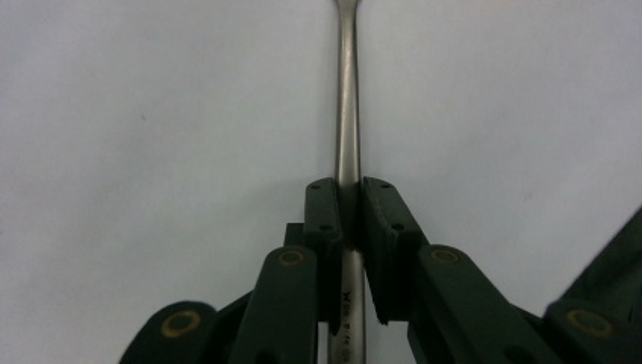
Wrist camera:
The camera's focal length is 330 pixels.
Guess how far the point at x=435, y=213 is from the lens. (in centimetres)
11.3
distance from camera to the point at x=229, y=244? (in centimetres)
10.9
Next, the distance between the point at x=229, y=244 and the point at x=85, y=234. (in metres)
0.046
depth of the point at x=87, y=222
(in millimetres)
105
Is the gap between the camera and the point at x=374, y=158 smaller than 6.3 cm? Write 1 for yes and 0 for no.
0
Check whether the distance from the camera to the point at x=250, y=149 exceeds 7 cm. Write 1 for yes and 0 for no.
1
